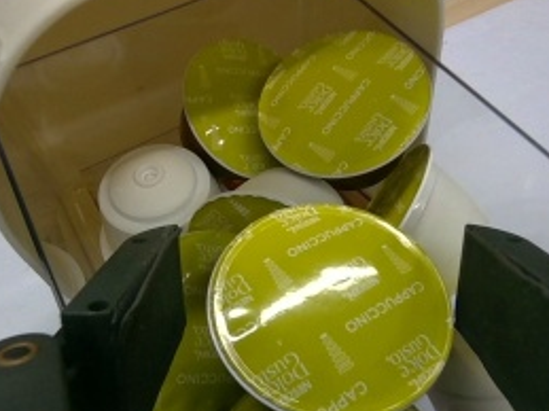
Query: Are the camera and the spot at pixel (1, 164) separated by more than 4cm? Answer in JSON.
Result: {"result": true}
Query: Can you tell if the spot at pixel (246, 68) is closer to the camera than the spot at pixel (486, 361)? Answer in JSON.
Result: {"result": false}
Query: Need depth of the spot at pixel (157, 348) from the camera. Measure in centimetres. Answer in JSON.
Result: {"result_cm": 8.1}
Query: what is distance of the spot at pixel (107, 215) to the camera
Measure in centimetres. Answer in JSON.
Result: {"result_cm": 14.9}
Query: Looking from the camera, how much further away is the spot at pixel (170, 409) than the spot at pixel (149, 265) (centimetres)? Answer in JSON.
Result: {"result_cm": 2.8}
